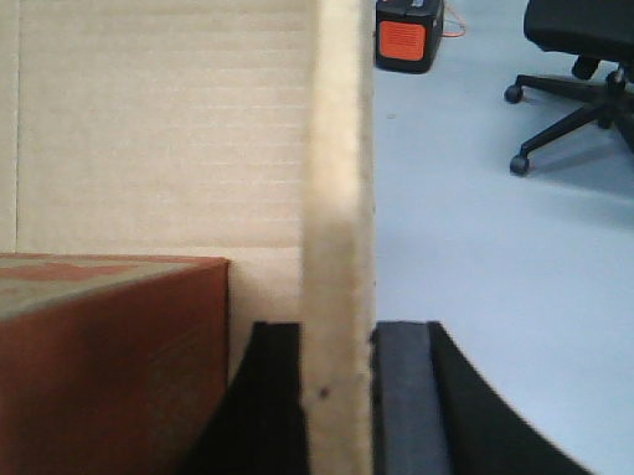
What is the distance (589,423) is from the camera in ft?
3.353

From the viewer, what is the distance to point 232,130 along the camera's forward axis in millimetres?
264

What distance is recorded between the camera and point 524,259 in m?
1.063

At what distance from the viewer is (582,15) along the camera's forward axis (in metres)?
1.320

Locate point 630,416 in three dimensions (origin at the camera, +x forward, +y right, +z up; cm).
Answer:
(102.1, 52.3, -29.7)

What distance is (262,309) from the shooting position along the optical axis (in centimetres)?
26.6

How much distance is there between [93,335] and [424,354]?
97 mm

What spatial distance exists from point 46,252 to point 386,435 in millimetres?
225

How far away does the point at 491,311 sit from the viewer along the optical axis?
1.103 meters

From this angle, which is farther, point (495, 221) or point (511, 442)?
point (495, 221)

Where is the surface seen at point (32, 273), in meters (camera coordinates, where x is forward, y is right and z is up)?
(0.208, -0.093, -0.012)

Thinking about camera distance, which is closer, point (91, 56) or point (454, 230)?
point (91, 56)

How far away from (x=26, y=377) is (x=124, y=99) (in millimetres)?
162

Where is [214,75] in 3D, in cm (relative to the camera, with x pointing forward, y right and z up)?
(26.4, -4.5, 7.1)

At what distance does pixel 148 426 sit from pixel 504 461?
0.521ft

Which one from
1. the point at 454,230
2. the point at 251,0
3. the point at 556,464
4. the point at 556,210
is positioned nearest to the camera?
the point at 556,464

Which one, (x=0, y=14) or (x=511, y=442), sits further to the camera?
(x=0, y=14)

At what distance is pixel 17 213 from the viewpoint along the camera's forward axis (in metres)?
0.281

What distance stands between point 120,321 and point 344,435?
115 mm

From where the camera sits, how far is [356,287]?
8.0 cm

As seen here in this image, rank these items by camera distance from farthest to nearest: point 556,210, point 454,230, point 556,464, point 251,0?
point 454,230
point 556,210
point 251,0
point 556,464

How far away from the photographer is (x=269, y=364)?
0.101 meters

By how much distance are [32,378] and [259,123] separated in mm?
152
